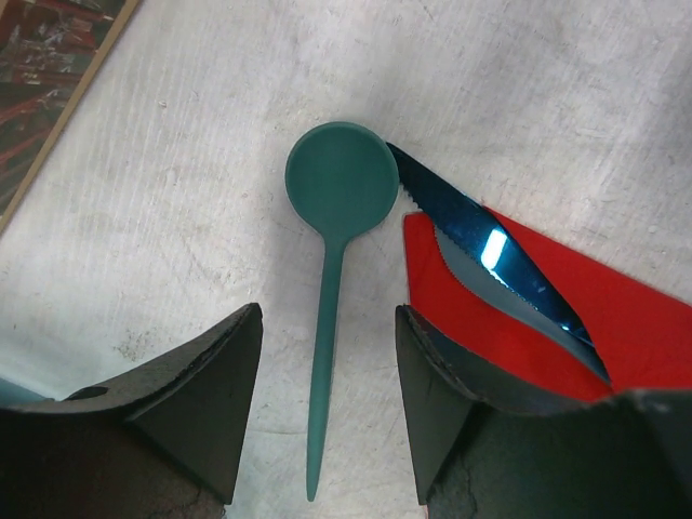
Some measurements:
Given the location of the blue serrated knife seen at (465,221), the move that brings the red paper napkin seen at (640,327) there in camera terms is 0.073 metres to the left, 0.042 metres up and 0.006 metres back.
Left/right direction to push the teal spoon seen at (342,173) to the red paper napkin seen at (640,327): right.
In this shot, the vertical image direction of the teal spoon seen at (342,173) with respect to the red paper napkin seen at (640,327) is up.
